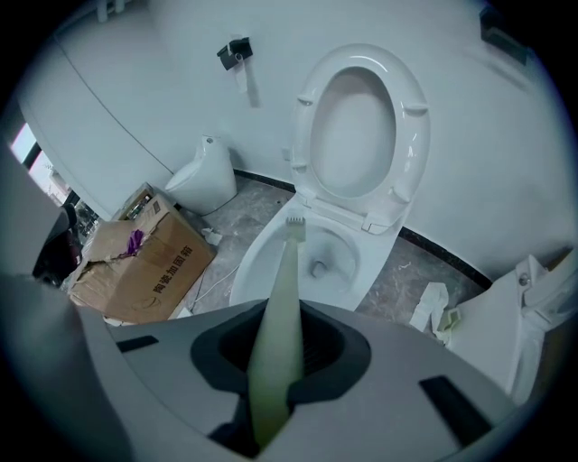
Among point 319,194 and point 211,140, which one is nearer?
point 319,194

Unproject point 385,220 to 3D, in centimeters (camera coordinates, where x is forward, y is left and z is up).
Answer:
(31.6, -26.4, 3.4)

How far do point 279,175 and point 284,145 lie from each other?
0.305 meters

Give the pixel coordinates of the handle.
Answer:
(278, 317)

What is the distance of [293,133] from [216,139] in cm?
95.0

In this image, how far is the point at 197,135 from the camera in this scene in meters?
1.245

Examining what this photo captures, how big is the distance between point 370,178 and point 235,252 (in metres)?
0.898

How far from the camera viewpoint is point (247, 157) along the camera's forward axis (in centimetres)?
118.6

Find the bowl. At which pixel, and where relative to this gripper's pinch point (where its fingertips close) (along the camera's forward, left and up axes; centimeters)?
(339,248), offset (39.2, -21.0, -0.5)

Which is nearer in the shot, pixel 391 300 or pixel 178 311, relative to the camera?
pixel 391 300

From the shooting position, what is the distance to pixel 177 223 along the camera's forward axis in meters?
0.632

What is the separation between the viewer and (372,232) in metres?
0.354

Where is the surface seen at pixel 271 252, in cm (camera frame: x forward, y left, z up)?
(46.3, 5.0, -6.4)

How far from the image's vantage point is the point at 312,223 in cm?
46.9

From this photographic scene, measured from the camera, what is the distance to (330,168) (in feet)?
1.257

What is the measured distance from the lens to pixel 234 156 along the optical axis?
1299 mm

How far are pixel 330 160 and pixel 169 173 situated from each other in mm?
1756

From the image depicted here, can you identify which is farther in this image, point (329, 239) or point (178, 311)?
point (178, 311)

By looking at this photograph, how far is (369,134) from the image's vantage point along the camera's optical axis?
0.864 feet
